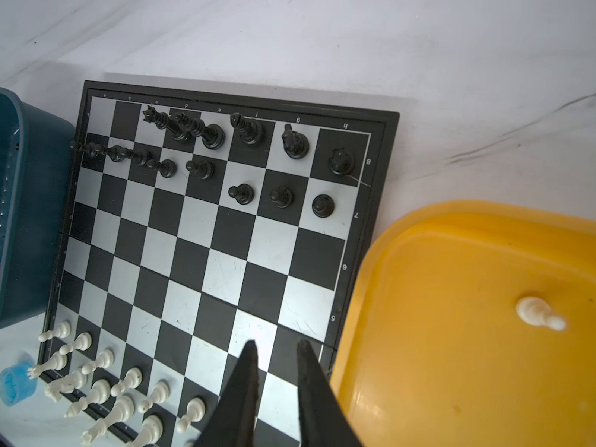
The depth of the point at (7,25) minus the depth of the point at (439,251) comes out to 127 millimetres.
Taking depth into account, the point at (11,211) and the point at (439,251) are 365 millimetres apart.
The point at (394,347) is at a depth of 190 millimetres.
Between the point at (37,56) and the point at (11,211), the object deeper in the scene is the point at (37,56).
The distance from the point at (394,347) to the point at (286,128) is 163 millimetres.
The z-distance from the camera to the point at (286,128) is 163 millimetres.
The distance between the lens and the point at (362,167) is 178 millimetres.
